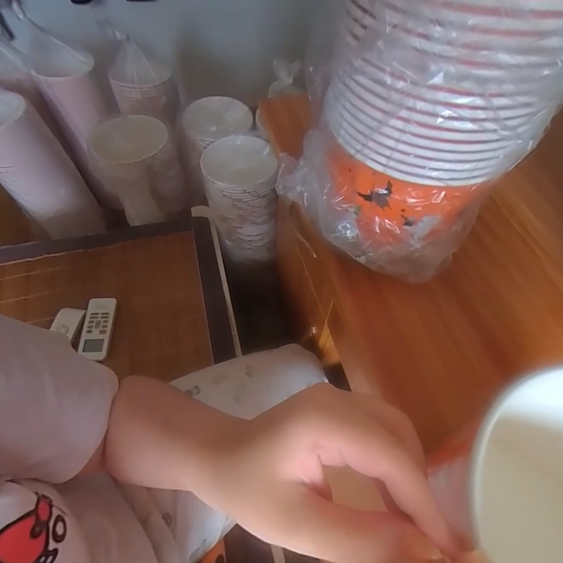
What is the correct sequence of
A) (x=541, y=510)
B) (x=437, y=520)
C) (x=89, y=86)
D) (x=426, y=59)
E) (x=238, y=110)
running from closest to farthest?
1. (x=437, y=520)
2. (x=426, y=59)
3. (x=541, y=510)
4. (x=238, y=110)
5. (x=89, y=86)

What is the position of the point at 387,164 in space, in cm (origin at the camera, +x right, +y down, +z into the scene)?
(8.1, -8.9, 25.6)

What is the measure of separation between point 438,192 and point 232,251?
2.160 feet

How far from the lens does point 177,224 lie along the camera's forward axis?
83.9 cm

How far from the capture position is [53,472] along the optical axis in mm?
275

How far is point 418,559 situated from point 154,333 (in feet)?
2.164

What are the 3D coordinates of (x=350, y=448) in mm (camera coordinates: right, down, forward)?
(32, 76, 153)

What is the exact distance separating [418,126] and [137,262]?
0.688m

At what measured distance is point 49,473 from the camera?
271mm

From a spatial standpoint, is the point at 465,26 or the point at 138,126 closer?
the point at 465,26

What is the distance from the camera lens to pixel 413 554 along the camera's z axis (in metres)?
0.136

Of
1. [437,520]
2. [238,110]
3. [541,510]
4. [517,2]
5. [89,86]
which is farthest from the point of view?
[89,86]

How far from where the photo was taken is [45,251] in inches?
30.95

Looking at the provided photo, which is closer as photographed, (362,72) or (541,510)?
(362,72)

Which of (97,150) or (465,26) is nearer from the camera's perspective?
(465,26)

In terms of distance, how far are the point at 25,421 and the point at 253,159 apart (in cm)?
62.3

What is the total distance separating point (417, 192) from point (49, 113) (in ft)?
3.744

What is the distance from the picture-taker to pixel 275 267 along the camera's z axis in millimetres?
991

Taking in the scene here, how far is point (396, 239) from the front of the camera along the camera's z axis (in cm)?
32.4

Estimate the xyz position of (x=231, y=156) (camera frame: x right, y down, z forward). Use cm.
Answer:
(-11.1, -27.9, 75.5)

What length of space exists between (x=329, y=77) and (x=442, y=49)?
100 millimetres

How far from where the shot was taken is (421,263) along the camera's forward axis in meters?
0.333

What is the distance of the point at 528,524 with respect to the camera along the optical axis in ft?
0.812
